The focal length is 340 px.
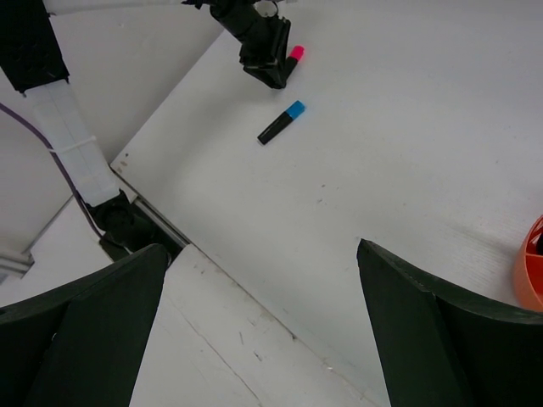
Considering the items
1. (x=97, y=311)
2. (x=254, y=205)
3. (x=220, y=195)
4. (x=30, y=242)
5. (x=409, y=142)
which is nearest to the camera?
(x=97, y=311)

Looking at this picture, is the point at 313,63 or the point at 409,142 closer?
the point at 409,142

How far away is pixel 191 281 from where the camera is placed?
22.31 inches

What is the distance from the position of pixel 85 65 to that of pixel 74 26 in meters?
0.077

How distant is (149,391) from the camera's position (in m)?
0.510

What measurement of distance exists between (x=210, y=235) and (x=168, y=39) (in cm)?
54.1

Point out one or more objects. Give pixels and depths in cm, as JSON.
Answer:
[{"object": "cup", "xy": [530, 271], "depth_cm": 31.2}]

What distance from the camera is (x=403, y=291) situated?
98 millimetres

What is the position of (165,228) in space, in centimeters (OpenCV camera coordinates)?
(-20.7, 4.3, 64.6)

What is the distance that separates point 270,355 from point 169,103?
25.46 inches

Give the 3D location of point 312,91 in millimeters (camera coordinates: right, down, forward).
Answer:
(76, -219, 642)

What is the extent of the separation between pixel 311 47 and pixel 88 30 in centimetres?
47.6

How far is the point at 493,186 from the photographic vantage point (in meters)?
0.434

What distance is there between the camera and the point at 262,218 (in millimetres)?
564

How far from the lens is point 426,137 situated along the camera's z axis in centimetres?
50.2

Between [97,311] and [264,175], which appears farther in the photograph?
[264,175]

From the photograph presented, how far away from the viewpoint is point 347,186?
1.718ft

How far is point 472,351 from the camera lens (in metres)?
0.064
